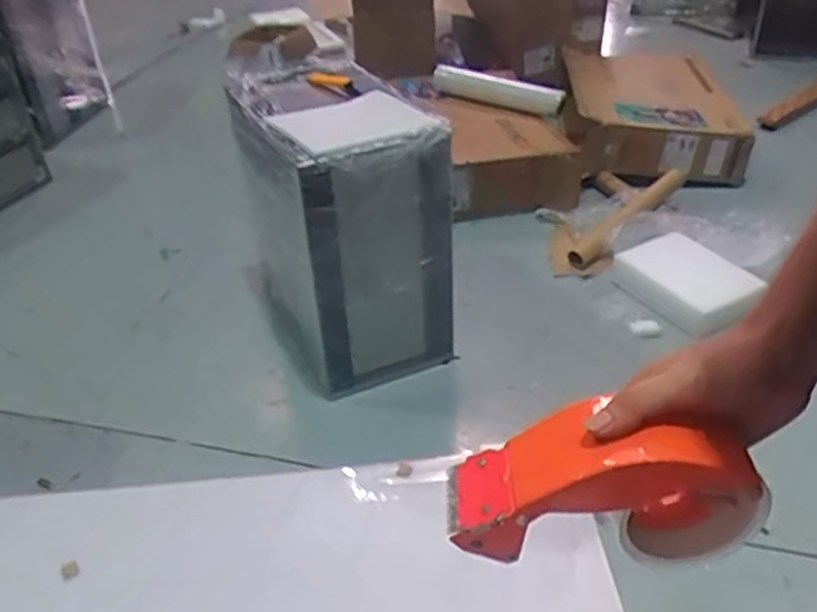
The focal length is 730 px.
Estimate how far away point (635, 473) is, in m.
0.397
